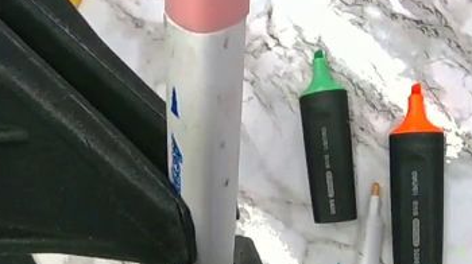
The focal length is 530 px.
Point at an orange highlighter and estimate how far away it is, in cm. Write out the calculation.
Location: (418, 143)
Endpoints: (390, 179), (443, 179)
Span in pixels = 443 - 390 = 53 px
Real span ≈ 2.6 cm
Depth = focal length · real span / span in pixels = 530 · 2.6 / 53 = 26.0 cm
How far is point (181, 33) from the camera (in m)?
0.074
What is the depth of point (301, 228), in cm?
30.8
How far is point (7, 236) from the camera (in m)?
0.106
